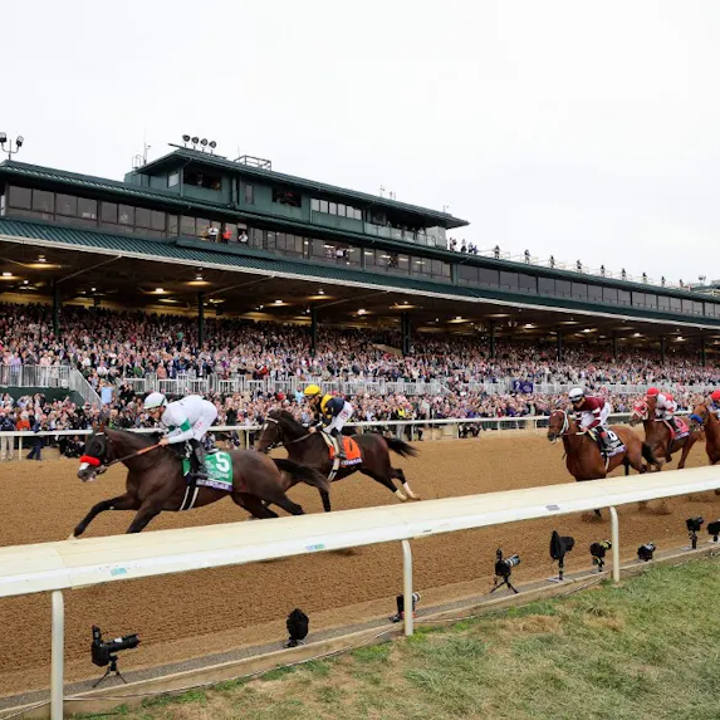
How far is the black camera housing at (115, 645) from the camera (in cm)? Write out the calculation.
Edges: (90, 642), (140, 642)
Physical span: about 27.6 cm
Span in the image = 140 - 90 = 50 px
Focal length: about 670 px
Depth = focal length * physical span / span in the image = 670 * 27.6 / 50 = 369.8 cm
